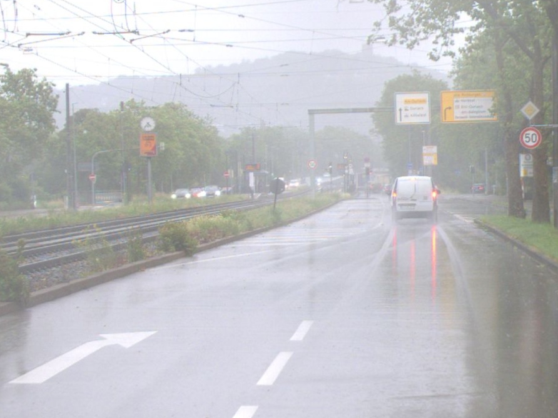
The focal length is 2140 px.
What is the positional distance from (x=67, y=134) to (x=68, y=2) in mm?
1167

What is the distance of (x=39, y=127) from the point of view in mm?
19127

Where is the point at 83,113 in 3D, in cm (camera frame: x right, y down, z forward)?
(-174, -85, 1920)

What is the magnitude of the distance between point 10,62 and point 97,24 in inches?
33.2

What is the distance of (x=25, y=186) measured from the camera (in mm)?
18948

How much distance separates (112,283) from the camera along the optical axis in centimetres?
3069

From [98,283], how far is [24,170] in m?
10.7

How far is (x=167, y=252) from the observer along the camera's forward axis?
1564 inches

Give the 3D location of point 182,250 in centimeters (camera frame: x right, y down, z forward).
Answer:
(-185, 79, 4144)

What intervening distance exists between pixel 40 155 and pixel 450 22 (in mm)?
54116

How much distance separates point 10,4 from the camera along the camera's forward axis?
19.0 meters

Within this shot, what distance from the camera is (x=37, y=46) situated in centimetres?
1917

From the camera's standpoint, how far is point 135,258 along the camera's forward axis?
34759 mm

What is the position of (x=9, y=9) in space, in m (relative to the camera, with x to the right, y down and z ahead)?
(-2.38, -1.75, 19.02)

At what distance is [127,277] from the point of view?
32.3 metres

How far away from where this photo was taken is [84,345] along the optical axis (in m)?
19.1
